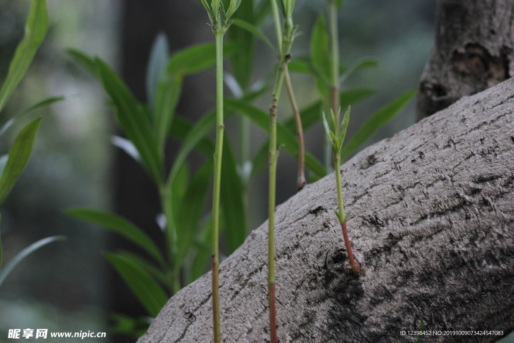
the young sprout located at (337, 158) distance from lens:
26 cm
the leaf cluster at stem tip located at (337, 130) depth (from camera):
27 cm
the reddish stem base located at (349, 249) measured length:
3 cm
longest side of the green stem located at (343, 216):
7 cm
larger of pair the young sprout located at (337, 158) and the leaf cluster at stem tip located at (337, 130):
The young sprout
